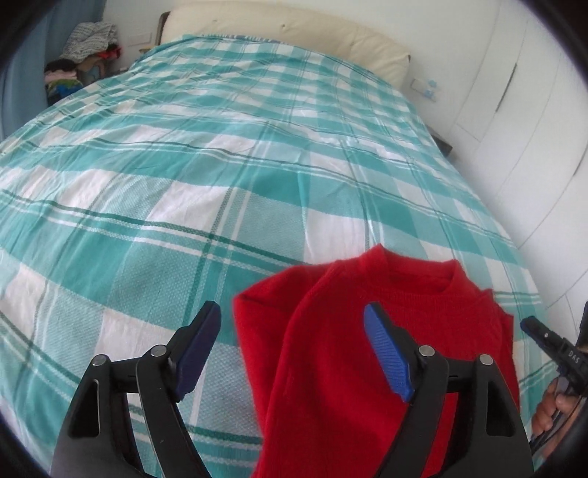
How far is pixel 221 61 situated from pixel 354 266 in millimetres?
1184

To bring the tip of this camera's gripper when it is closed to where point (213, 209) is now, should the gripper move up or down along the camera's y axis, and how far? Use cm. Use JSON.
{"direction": "up", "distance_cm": 7.2}

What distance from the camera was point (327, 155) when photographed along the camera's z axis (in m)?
0.402

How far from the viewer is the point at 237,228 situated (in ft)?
0.759

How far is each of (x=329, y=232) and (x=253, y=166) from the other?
0.147m

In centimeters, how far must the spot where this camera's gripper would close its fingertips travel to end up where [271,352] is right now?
4.9

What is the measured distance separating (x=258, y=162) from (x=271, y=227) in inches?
5.06

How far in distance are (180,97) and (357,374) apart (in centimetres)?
72.7

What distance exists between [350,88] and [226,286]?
1.159 meters

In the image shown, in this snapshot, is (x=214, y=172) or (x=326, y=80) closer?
(x=214, y=172)

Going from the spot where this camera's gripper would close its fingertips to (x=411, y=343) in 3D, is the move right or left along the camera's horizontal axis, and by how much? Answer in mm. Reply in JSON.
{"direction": "right", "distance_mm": 49}

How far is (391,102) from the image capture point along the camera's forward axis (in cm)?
95.8

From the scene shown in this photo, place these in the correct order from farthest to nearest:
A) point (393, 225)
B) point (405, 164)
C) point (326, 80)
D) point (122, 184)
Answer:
1. point (326, 80)
2. point (405, 164)
3. point (393, 225)
4. point (122, 184)

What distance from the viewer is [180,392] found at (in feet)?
0.192

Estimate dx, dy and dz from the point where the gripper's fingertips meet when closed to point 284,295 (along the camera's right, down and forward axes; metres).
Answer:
(-0.004, 0.009, 0.058)

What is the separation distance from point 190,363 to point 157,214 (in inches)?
7.59

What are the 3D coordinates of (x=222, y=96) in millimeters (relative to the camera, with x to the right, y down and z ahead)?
(-199, -435, 544)

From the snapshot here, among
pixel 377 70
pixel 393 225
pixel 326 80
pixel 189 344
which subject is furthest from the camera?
pixel 377 70

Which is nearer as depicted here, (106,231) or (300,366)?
(300,366)

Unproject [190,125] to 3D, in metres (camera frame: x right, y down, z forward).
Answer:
(-0.200, -0.237, 0.378)

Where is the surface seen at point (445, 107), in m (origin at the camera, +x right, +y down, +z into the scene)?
(1.254, -1.101, 1.267)

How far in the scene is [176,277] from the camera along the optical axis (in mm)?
182

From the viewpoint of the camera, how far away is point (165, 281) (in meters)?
0.176

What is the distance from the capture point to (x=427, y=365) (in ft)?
0.200

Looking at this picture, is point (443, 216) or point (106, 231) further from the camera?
point (443, 216)

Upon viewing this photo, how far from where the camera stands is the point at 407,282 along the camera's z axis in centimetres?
23.4

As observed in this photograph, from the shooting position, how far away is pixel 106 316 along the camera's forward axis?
14.1 centimetres
